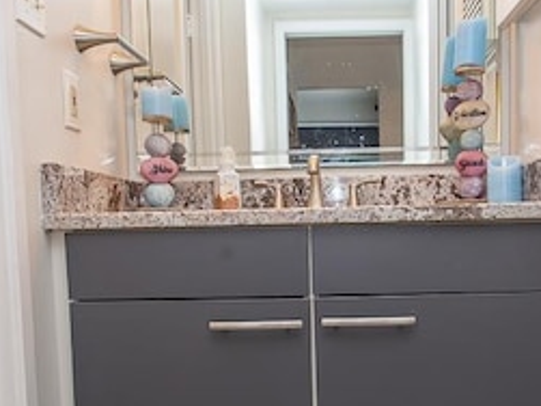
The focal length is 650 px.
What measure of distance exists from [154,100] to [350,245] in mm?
713

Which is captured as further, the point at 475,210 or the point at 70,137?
the point at 70,137

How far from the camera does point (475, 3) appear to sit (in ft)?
6.09

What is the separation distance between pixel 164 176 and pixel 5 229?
545 millimetres

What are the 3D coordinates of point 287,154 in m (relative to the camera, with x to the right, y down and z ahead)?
(0.06, -0.13, 1.91)

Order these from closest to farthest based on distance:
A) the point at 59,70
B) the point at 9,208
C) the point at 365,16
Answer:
the point at 9,208, the point at 59,70, the point at 365,16

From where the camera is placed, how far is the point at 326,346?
1289 millimetres

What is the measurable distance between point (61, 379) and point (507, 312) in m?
0.91

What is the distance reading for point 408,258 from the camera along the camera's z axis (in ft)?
4.21

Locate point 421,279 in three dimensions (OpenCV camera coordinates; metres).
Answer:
(0.30, 0.16, 1.28)

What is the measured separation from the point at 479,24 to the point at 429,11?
0.35 metres

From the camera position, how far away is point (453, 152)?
1.71 meters

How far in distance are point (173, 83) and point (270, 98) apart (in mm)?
293

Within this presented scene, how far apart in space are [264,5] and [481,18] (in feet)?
2.05

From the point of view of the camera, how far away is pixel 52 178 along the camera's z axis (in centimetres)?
135

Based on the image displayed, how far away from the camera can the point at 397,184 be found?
182cm

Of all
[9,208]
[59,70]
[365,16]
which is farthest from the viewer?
[365,16]

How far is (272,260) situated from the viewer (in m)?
1.31

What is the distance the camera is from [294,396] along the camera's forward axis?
1.29m

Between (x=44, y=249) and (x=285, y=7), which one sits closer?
(x=44, y=249)

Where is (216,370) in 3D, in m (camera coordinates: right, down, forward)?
(-0.11, 0.34, 1.31)

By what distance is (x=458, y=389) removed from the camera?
125 cm

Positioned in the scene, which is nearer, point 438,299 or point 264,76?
point 438,299
